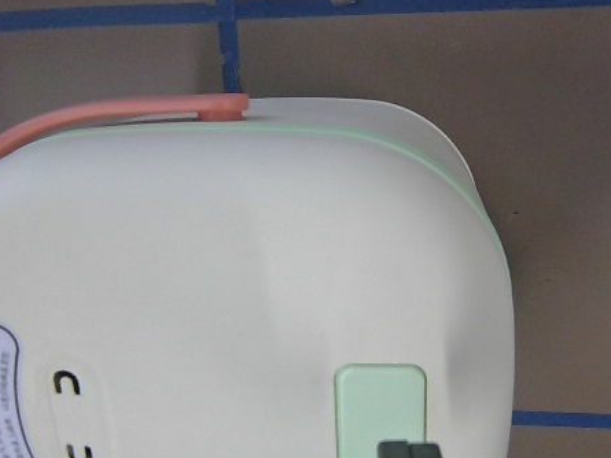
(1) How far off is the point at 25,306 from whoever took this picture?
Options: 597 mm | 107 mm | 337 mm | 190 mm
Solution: 190 mm
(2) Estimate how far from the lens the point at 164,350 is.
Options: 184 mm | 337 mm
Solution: 184 mm
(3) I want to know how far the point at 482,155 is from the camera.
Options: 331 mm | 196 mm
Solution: 331 mm
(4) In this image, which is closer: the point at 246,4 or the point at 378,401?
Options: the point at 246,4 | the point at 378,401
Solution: the point at 378,401
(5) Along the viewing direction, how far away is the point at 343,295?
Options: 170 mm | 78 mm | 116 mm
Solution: 170 mm
